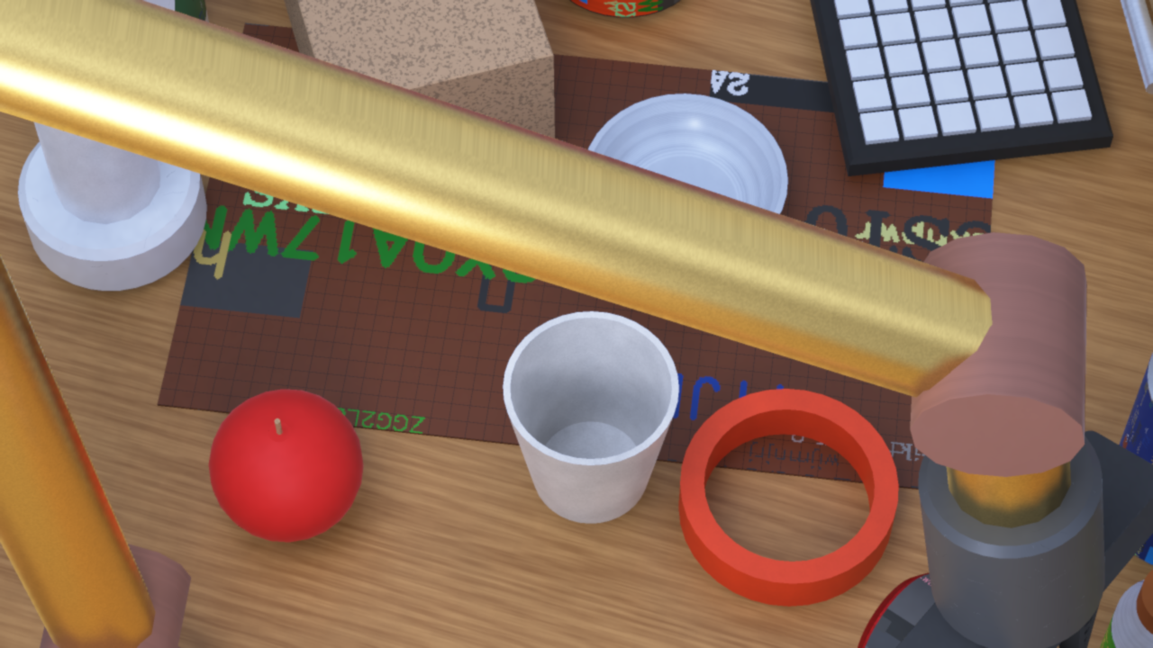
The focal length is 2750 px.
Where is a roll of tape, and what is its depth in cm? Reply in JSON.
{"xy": [804, 422], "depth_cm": 125.1}
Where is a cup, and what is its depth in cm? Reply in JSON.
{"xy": [590, 411], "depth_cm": 125.7}
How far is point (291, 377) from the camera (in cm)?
127.9
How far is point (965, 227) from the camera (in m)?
1.32
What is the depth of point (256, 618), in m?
1.22
